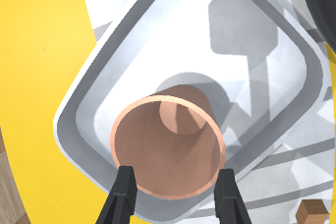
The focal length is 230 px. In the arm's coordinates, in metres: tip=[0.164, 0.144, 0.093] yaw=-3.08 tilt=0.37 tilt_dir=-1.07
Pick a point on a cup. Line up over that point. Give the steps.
Cup: at (170, 142)
Where the gripper would land: (196, 110)
Offset right in the image ≈ -0.019 m
Offset up in the image ≈ -0.025 m
Image right, in the arm's axes = (cos(yaw), sin(yaw)) = (cos(-3.08), sin(-3.08)) = (-0.998, -0.062)
Image up, in the arm's axes = (-sin(yaw), cos(yaw)) = (0.062, -0.998)
Move = offset right × image right + offset up × image up = -0.019 × (-0.998, -0.062) + (-0.025) × (0.062, -0.998) = (0.017, 0.026) m
Target = tip + move = (0.164, 0.144) + (0.017, 0.026) = (0.181, 0.170) m
Distance to move = √(0.017² + 0.026²) = 0.031 m
Lined up to begin with (within 0.02 m)? 0.031 ≥ 0.02, so no
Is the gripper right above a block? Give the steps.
Block: at (311, 214)
Where the gripper would land: (196, 110)
Offset right in the image ≈ 0.130 m
Offset up in the image ≈ -0.097 m
Image right, in the arm's axes = (cos(yaw), sin(yaw)) = (cos(-3.08), sin(-3.08)) = (-0.998, -0.062)
Image up, in the arm's axes = (-sin(yaw), cos(yaw)) = (0.062, -0.998)
Move = offset right × image right + offset up × image up = 0.130 × (-0.998, -0.062) + (-0.097) × (0.062, -0.998) = (-0.136, 0.089) m
Target = tip + move = (0.164, 0.144) + (-0.136, 0.089) = (0.028, 0.233) m
Distance to move = √((-0.136)² + 0.089²) = 0.163 m
Lined up (within 0.02 m)? 0.163 ≥ 0.02, so no
